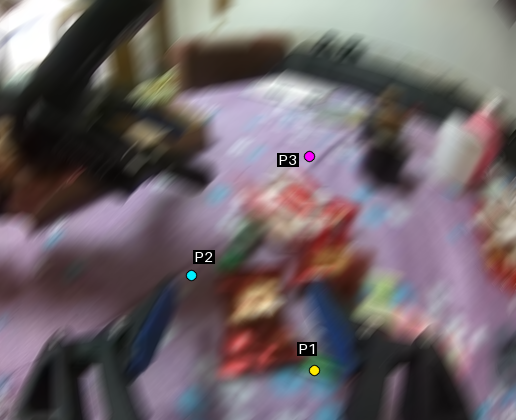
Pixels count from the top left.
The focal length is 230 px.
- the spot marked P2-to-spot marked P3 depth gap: 0.12 m
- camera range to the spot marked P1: 0.12 m
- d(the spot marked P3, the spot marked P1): 0.25 m
